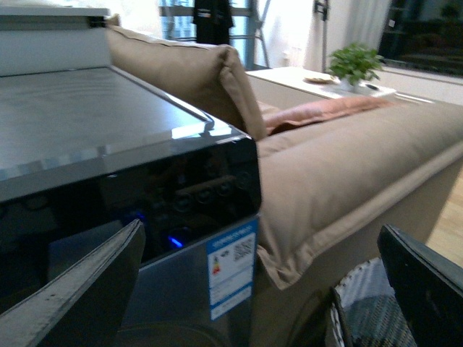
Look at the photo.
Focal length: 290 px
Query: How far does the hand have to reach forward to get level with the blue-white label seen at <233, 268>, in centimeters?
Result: 16.9 cm
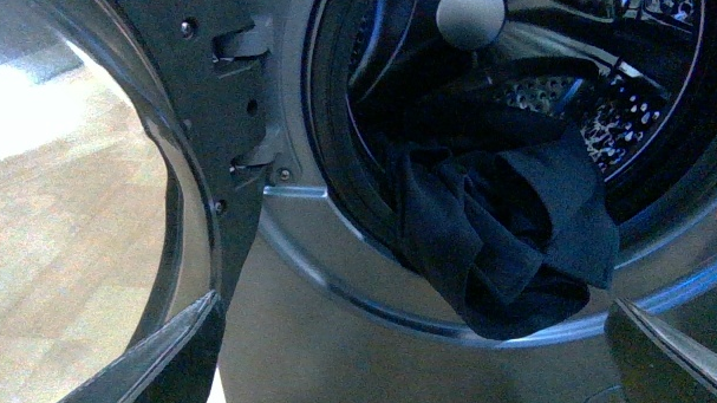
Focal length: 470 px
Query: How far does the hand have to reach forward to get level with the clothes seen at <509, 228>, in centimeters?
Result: 27.7 cm
